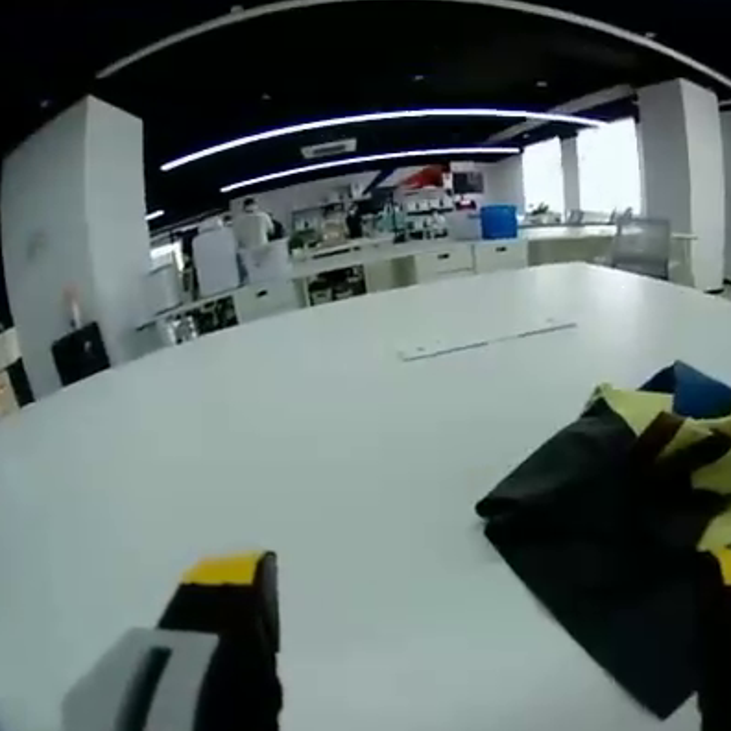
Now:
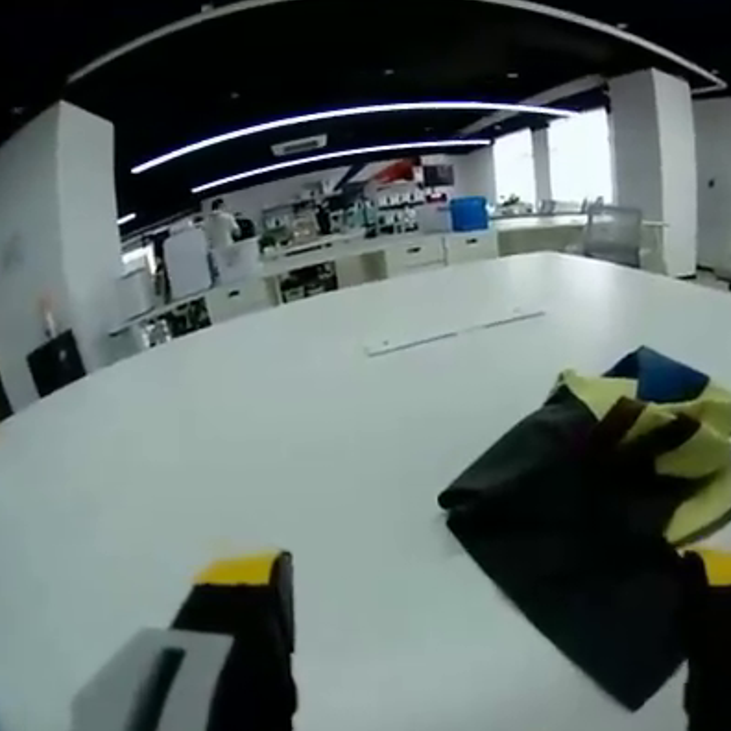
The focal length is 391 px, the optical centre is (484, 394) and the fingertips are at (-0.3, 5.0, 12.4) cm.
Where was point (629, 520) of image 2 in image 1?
[663, 533]
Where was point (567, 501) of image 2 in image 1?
[604, 513]
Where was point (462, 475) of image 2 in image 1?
[500, 484]
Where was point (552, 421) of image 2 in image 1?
[589, 434]
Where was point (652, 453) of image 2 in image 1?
[689, 467]
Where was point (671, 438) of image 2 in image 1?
[707, 453]
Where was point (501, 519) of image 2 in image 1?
[538, 529]
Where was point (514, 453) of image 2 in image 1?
[551, 464]
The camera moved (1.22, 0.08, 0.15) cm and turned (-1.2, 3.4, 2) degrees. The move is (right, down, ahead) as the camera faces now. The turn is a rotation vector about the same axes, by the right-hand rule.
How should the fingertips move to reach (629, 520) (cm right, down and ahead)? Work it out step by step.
Match in image 1: (663, 533)
Lens distortion: too large to triangulate
Estimated depth ≈ 22.4 cm
Right of the camera ≈ 9.1 cm
Down from the camera ≈ 7.9 cm
From the fingertips = (right, down, depth) − fingertips = (9.1, 7.9, 22.4) − (-0.3, 5.0, 12.4) = (9.4, 2.9, 10.0) cm
Is that point where the fingertips would close? no
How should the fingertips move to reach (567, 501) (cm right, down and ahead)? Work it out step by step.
Match in image 1: (604, 513)
Lens distortion: too large to triangulate
Estimated depth ≈ 23.8 cm
Right of the camera ≈ 5.3 cm
Down from the camera ≈ 6.8 cm
From the fingertips = (right, down, depth) − fingertips = (5.3, 6.8, 23.8) − (-0.3, 5.0, 12.4) = (5.6, 1.8, 11.4) cm
Is that point where the fingertips would close? no
